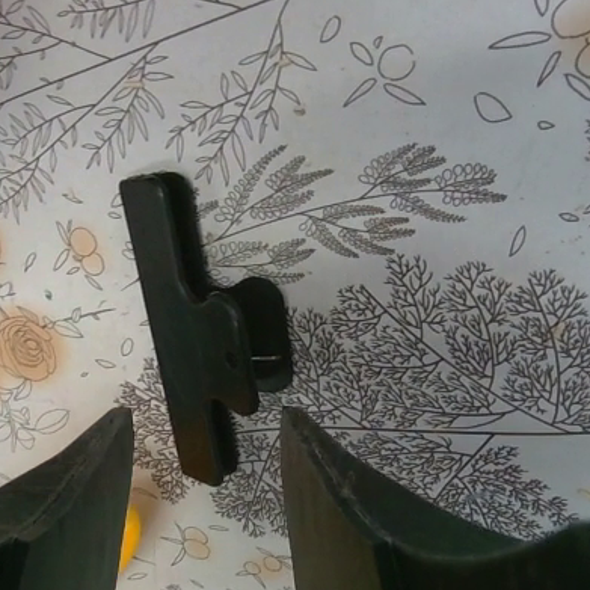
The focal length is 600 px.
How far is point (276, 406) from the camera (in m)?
0.187
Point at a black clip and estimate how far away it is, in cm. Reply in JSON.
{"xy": [222, 346], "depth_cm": 16.7}
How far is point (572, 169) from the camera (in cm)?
13.3
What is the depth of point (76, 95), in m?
0.174
